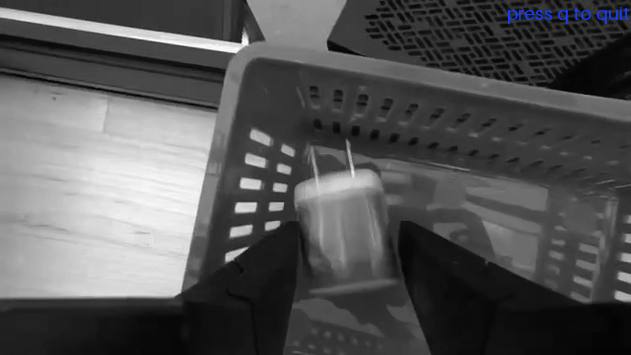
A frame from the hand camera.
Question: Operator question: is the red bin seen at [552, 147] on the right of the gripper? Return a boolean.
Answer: True

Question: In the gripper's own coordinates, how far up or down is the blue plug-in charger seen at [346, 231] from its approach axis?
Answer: 0.007 m up

